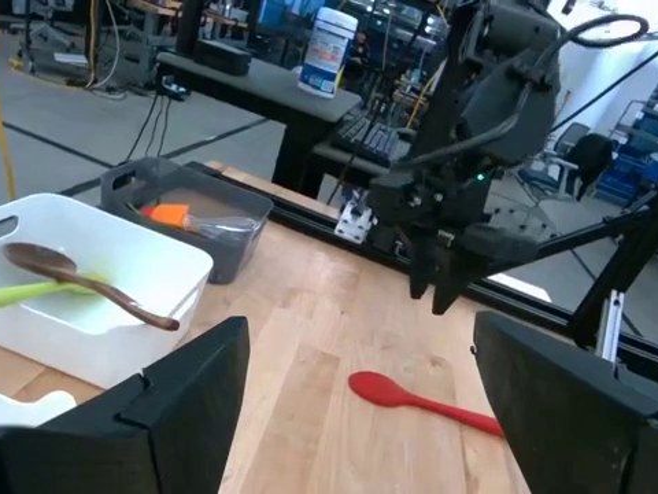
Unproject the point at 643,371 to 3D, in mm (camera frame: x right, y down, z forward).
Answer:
(514, 203, 730)

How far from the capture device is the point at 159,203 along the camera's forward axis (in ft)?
2.137

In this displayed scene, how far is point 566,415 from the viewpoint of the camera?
0.240 feet

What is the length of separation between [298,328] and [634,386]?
46.5 centimetres

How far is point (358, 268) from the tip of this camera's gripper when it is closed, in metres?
0.601

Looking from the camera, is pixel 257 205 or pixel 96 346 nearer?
pixel 96 346

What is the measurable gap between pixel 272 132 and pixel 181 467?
4.568 m

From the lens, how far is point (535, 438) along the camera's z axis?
0.083m

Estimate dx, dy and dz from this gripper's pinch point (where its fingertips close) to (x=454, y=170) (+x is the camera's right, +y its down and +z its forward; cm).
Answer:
(9.6, -8.3, 26.1)

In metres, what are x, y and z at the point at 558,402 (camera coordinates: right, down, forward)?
(0.039, 0.026, 0.075)

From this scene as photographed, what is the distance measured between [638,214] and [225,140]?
3.509 m

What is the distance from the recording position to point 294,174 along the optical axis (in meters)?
1.104

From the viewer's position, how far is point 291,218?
76.3 centimetres

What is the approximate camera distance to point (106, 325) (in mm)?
419

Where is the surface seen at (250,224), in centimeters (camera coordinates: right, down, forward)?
(-9.7, -2.8, 54.1)

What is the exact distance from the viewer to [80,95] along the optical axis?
3923 mm

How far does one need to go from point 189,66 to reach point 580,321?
0.989 meters

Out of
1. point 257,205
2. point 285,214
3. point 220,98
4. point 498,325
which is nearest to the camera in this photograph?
point 498,325

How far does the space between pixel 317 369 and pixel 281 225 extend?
0.337 metres

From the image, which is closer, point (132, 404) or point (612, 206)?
point (132, 404)

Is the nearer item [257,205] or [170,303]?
[170,303]

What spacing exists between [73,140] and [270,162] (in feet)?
4.688

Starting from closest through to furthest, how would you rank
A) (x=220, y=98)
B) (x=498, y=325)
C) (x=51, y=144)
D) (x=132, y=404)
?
(x=132, y=404), (x=498, y=325), (x=220, y=98), (x=51, y=144)

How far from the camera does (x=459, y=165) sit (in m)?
0.367

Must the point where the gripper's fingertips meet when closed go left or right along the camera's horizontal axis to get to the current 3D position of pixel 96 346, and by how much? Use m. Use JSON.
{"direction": "left", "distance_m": 0.184}

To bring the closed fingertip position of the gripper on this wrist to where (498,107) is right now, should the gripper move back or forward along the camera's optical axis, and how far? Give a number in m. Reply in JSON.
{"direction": "forward", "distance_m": 0.208}

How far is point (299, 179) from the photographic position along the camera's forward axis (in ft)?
3.622
